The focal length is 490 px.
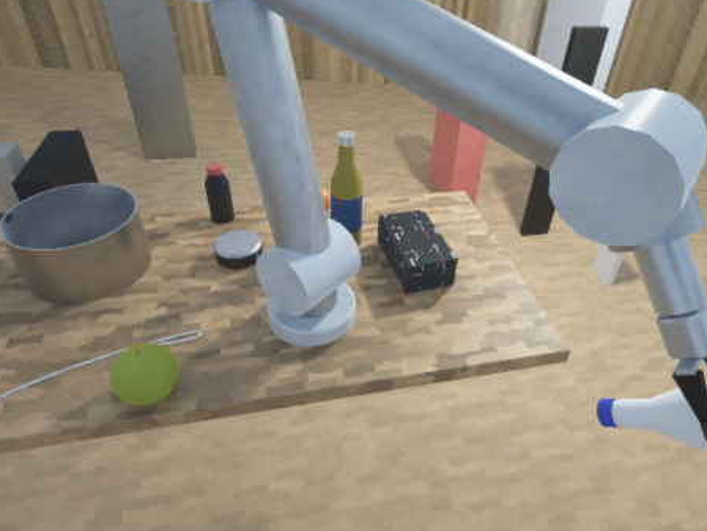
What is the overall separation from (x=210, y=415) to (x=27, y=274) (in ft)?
1.27

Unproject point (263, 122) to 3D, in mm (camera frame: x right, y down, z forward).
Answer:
(-109, -177, 617)

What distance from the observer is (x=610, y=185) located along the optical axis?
39.2 cm

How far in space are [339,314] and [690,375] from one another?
49.3cm

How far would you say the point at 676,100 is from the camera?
0.41m

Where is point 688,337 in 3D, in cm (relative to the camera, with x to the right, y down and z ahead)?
(29.7, 6.5, 41.6)

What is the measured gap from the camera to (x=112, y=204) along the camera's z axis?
95.8 centimetres

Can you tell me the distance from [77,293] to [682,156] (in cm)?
85.9

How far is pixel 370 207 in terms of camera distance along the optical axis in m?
1.10

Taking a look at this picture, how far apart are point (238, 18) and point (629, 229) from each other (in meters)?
0.47

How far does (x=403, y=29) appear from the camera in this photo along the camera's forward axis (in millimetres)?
452

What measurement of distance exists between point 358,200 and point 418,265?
173 millimetres

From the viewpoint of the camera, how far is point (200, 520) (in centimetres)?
136.9

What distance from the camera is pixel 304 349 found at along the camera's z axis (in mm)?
782

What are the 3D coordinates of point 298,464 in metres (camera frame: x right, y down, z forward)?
(-0.155, 0.576, 1.484)

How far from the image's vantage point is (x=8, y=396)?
0.72 meters

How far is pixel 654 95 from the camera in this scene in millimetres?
422

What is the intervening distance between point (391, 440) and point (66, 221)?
1.06m
